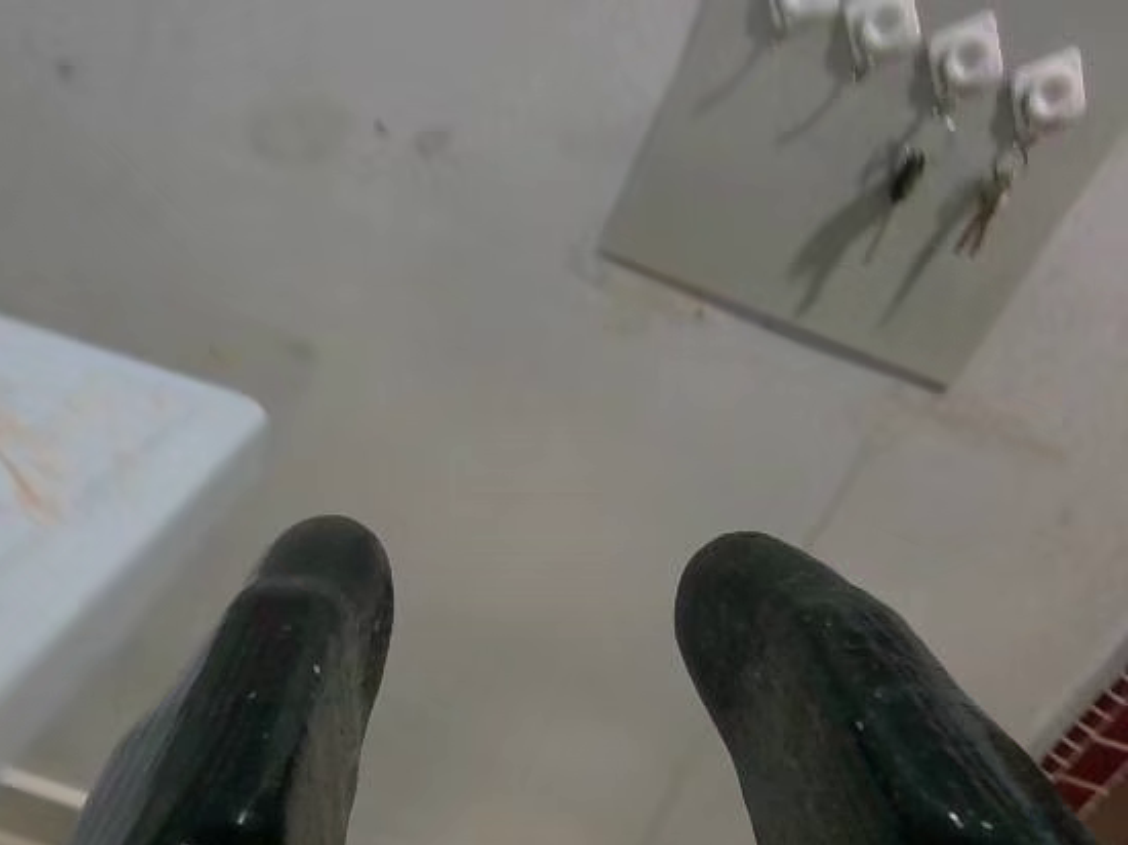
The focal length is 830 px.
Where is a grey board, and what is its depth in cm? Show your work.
Location: (714, 216)
Opposite edges: (685, 53), (1066, 211)
Size in the image = √((1066 − 685)² + (211 − 53)²) = 412 px
Actual size ≈ 30.0 cm
Depth = focal length × actual size / size in the image = 830 × 30.0 / 412 = 60.4 cm
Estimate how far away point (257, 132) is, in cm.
63.0
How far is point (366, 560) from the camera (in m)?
0.095
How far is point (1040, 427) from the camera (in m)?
0.679
